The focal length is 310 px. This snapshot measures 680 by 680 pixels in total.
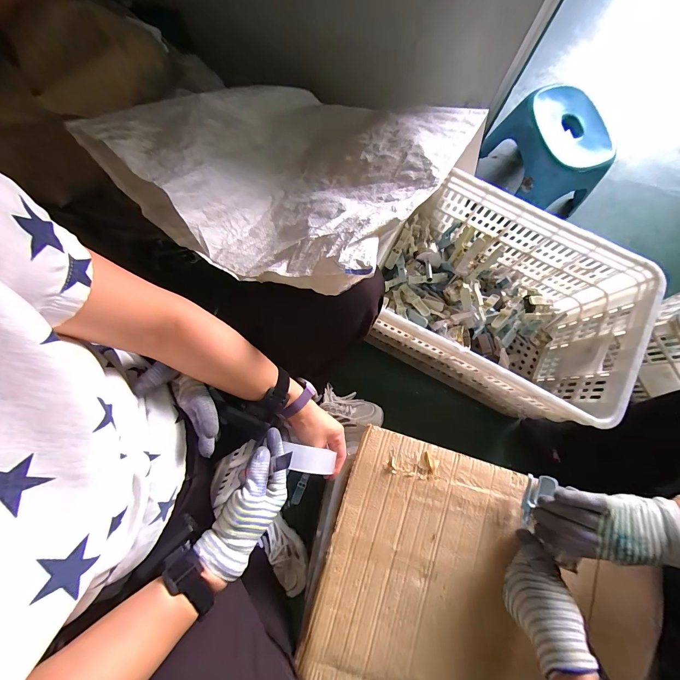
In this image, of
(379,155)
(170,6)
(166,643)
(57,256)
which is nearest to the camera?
(57,256)

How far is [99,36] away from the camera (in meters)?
0.567

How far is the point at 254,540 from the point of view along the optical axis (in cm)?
37.8

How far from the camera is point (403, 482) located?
508 mm

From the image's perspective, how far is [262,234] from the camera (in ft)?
1.727

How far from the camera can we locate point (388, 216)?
0.398 m

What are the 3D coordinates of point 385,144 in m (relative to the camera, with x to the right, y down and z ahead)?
(0.079, -0.343, 0.550)

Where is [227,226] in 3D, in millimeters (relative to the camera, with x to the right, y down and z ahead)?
(-180, -182, 501)

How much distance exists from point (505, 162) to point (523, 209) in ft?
1.478

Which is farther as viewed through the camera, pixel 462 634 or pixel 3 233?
pixel 462 634

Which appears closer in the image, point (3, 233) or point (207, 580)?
point (3, 233)

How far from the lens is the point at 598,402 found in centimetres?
60.7

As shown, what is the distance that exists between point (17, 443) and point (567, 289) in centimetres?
98.7

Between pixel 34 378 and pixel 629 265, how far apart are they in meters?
0.915

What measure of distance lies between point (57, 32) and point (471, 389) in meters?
1.102

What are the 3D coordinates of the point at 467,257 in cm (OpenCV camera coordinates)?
(27.8, -18.0, 68.5)

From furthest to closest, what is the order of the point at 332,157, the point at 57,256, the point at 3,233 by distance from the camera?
the point at 332,157 → the point at 57,256 → the point at 3,233

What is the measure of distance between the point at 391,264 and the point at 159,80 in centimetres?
60.4

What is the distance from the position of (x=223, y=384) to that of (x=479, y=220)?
2.129ft

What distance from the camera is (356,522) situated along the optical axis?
1.626 ft

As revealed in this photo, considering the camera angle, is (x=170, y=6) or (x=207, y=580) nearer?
(x=207, y=580)

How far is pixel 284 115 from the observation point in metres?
0.640

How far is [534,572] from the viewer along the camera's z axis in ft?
1.402
